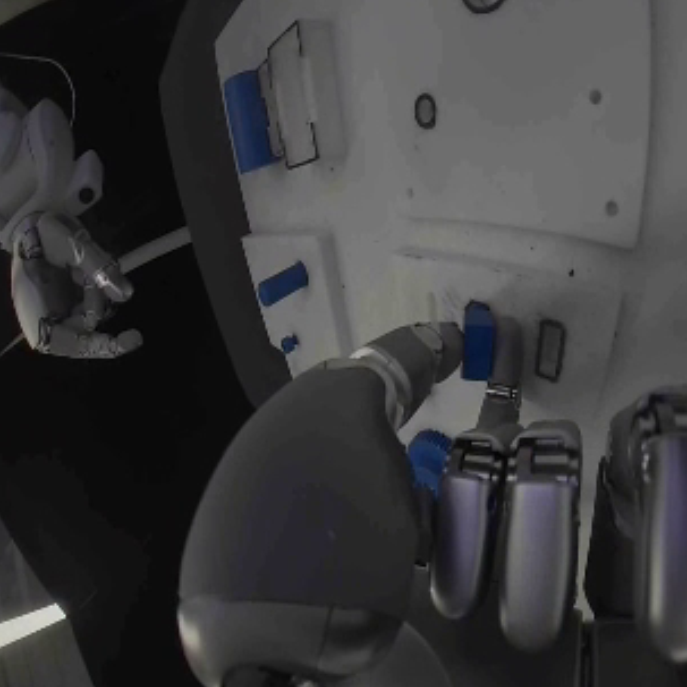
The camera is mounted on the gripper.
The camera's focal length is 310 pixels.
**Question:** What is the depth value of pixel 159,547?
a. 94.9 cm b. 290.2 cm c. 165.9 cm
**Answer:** a

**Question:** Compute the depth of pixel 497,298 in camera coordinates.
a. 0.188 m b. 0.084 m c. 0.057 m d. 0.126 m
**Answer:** d

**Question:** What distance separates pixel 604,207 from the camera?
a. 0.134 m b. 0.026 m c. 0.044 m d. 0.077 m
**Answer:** d

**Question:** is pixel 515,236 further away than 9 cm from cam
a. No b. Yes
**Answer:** b

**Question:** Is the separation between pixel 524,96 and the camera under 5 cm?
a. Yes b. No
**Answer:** b

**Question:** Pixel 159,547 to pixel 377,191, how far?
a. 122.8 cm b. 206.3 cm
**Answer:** a

